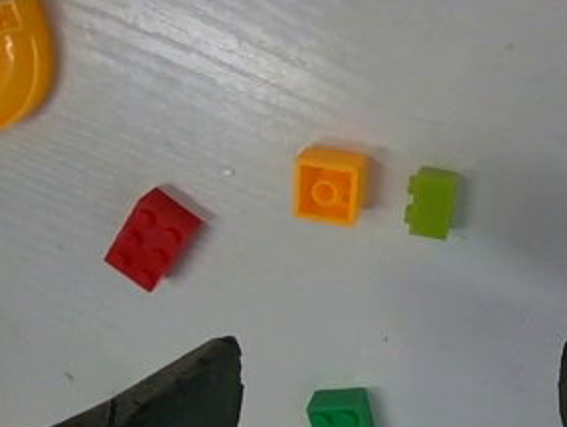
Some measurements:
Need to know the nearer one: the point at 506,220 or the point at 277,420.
the point at 506,220
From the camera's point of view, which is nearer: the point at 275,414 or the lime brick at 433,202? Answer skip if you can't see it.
the lime brick at 433,202
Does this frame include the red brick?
yes
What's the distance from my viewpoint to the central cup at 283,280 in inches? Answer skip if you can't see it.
skip
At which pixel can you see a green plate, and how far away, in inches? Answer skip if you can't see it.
skip
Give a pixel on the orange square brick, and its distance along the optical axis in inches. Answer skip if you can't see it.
330,182, 7.6 inches
